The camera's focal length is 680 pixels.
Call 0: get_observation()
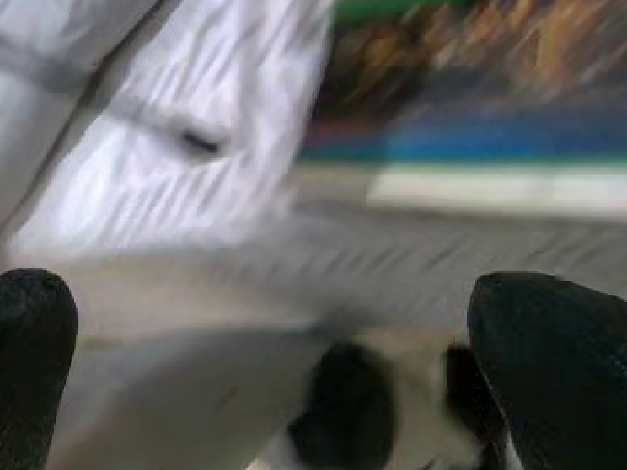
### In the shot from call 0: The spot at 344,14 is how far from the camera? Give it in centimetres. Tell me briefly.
Somewhere near 32.1 cm.

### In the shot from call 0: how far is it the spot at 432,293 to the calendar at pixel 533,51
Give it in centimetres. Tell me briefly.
Around 19.6 cm.

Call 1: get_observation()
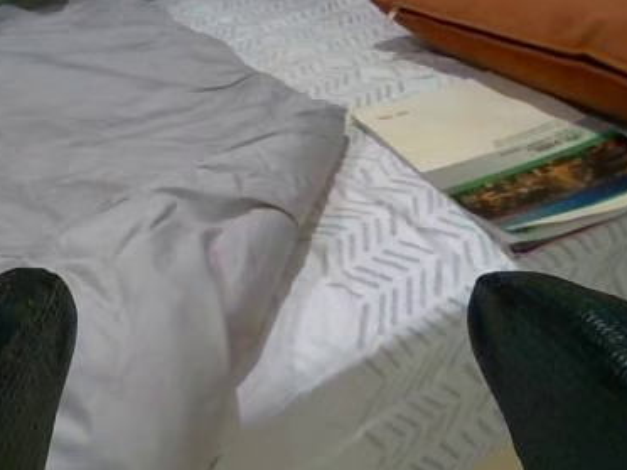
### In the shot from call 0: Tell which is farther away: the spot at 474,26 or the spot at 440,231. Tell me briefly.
It would be the spot at 440,231.

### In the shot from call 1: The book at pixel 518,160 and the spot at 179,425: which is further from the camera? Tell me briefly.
My answer is the book at pixel 518,160.

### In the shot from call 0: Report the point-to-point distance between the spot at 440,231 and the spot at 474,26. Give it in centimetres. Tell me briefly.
About 9.4 cm, straight-line.

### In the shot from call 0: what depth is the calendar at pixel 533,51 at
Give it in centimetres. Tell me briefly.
It's roughly 26.7 cm from the lens.

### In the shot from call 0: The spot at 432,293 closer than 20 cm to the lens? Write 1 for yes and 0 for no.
0

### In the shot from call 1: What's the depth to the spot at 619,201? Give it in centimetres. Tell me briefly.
I'd estimate 60.2 cm.

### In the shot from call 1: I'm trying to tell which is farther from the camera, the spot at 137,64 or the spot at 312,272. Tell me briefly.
It's the spot at 137,64.

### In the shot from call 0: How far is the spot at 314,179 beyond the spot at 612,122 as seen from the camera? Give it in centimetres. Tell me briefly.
by 7.8 cm

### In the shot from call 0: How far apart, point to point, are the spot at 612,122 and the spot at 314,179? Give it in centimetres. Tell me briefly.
~12.9 cm

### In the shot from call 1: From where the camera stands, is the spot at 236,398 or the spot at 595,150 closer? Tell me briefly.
The spot at 236,398.

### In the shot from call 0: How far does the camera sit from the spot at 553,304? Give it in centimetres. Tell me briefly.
8.7 cm from the camera.

